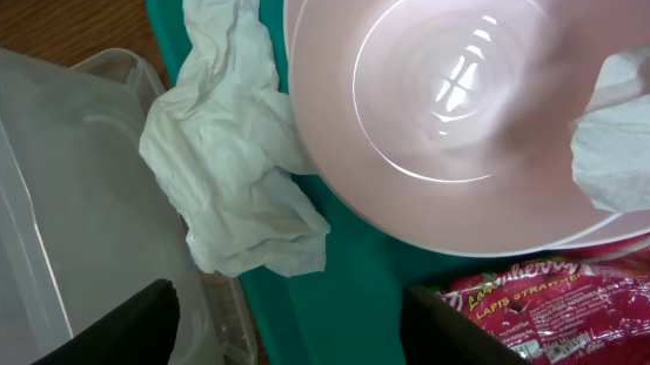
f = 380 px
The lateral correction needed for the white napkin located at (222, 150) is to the left.
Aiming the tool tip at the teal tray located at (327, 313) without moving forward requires 0.019m right and 0.077m down.
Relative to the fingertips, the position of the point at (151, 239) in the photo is higher.
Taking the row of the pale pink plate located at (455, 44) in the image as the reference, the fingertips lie below it.
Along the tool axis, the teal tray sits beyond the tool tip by 0.066m.
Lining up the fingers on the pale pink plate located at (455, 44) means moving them 0.070m right and 0.047m up.
